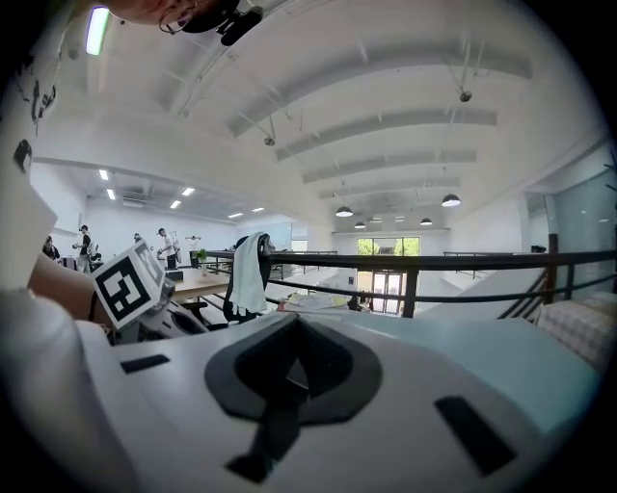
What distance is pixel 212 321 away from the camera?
1.645 metres

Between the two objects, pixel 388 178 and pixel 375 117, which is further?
pixel 388 178

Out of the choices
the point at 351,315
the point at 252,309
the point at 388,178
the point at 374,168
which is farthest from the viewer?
the point at 388,178

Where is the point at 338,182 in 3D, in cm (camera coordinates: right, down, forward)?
(117.2, -227.2, 496.1)

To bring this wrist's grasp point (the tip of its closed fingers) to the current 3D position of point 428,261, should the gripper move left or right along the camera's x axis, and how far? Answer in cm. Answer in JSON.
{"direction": "right", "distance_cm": 64.5}

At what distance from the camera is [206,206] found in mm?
5117

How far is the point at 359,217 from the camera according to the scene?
20.128ft

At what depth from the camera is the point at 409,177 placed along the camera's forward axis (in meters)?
4.174

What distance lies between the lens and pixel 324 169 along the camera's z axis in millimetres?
4532

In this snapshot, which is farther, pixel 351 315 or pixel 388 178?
pixel 388 178

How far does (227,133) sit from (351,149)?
10.257ft

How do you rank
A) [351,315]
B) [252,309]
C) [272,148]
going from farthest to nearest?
[272,148]
[252,309]
[351,315]

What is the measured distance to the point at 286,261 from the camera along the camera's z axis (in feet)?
3.439

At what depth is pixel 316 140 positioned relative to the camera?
3.116 meters

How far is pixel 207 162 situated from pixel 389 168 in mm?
4707

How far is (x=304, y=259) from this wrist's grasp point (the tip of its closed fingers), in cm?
87.7

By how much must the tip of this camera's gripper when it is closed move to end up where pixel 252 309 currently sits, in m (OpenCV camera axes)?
(-0.309, 0.323, 0.672)

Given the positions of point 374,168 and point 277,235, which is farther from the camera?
point 277,235

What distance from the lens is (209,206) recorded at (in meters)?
5.159

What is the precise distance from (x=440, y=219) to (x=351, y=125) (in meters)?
5.174

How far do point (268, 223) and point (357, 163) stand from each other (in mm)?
3922

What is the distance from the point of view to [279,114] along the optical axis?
2264mm

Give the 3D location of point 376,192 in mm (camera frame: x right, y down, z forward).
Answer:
(2602, -1976, 4935)

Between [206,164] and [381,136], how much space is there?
3957 mm

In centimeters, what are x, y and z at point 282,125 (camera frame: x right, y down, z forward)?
(-50.7, -258.5, 260.5)

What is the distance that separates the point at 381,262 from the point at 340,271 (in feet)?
18.689

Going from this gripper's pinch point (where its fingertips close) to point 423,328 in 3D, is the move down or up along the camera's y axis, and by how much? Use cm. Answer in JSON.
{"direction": "down", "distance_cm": 26.7}
